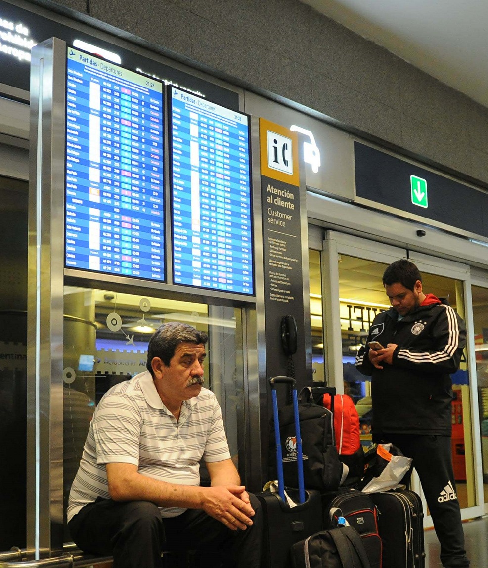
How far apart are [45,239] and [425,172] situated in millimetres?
4272

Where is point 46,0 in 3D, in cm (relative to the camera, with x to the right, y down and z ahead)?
(-92, -133, 330)

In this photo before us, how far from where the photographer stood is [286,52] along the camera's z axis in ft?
15.8

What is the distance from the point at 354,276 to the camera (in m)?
5.59

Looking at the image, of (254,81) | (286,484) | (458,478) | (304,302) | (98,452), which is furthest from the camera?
(458,478)

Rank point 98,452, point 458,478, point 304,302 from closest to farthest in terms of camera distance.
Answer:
point 98,452 < point 304,302 < point 458,478

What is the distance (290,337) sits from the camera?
3.60 m

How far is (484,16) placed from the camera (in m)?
5.28

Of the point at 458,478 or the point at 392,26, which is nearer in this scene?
the point at 392,26

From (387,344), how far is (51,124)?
6.82ft

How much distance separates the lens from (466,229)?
6527 mm

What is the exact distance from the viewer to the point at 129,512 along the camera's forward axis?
2.34 m

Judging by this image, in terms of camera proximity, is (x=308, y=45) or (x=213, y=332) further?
(x=308, y=45)

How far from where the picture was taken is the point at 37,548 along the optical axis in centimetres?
244

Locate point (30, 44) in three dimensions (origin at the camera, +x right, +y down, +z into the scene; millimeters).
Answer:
(-988, -1106, 3264)

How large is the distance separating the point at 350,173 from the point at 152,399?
3076 mm

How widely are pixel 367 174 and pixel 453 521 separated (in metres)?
2.77

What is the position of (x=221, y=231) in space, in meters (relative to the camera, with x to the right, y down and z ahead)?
(-0.11, -0.25, 3.37)

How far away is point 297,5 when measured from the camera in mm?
4941

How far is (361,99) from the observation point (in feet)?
17.8

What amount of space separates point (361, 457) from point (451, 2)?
3422 millimetres

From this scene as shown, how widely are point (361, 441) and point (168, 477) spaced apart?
314cm

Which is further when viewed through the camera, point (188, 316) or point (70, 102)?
point (188, 316)
